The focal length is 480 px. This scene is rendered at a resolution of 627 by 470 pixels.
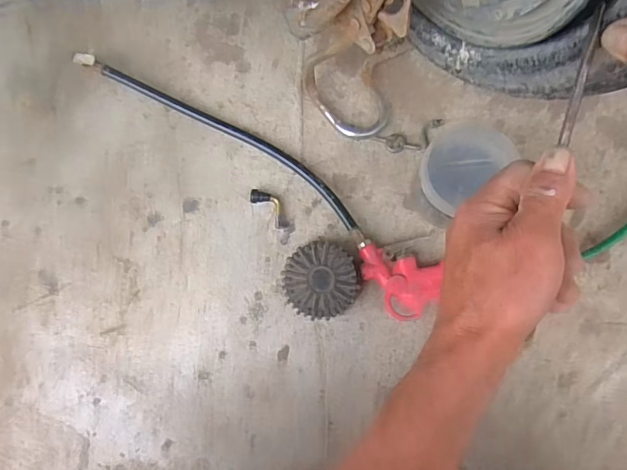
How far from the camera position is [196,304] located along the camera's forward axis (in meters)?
0.463

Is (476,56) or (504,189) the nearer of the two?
(504,189)

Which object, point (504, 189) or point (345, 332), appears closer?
point (504, 189)

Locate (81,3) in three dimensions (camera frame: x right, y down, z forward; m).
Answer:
(-0.265, -0.264, 0.532)

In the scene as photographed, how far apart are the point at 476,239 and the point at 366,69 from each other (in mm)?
270

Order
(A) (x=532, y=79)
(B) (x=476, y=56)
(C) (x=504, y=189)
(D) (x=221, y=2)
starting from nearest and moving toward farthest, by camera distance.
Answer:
(C) (x=504, y=189) < (A) (x=532, y=79) < (B) (x=476, y=56) < (D) (x=221, y=2)

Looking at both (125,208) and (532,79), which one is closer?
(532,79)

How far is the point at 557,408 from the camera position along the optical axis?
1.478 ft

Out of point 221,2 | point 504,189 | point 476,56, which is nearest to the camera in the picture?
point 504,189

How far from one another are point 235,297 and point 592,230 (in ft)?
1.151

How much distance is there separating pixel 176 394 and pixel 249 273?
136 millimetres

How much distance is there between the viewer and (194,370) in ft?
1.498

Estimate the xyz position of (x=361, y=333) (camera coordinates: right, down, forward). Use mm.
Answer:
(45, 94, 460)

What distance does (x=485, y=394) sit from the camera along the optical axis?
10.65 inches

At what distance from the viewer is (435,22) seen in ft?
1.345

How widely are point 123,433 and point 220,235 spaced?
0.212m

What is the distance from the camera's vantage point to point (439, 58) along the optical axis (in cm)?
42.8

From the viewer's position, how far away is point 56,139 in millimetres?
499

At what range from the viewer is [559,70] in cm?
32.8

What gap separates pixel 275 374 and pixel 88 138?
1.027ft

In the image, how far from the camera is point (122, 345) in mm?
458

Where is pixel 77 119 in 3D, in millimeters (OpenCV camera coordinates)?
(-253, -123, 499)

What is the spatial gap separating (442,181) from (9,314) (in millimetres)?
436
